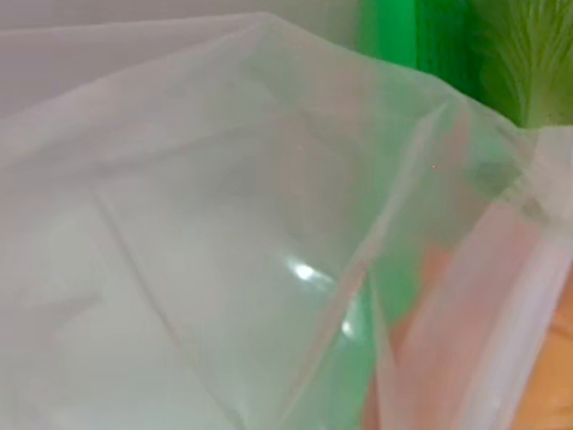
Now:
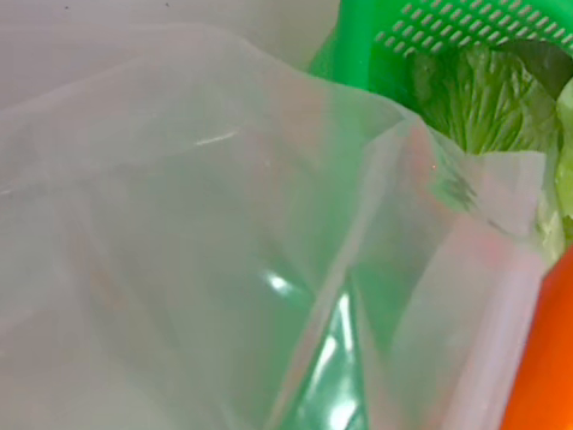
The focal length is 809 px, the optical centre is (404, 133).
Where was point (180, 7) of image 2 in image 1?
out of view
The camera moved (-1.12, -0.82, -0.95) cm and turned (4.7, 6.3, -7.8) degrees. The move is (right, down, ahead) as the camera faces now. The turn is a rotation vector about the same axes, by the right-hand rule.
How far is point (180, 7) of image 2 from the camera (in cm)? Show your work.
Same point in image 1: out of view, so can't triangulate
Depth by eye ≈ 39.5 cm
